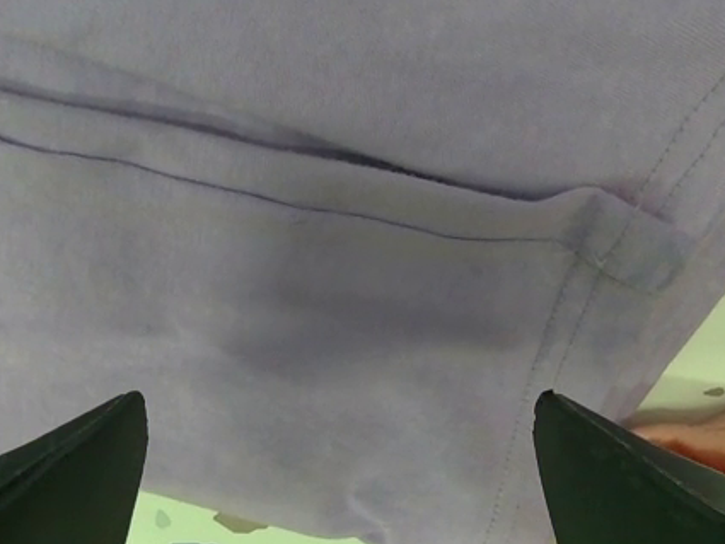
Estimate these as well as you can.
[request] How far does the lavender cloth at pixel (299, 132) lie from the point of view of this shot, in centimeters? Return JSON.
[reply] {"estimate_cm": 14.9}
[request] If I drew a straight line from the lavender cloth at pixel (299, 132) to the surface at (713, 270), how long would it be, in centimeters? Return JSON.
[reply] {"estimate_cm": 10.3}
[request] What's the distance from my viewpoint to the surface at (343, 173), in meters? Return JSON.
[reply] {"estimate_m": 0.153}
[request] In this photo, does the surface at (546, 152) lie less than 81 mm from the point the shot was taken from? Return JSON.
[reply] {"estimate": false}
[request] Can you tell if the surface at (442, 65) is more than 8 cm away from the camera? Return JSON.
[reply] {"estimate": true}
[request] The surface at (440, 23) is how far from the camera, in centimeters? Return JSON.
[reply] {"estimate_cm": 13.8}
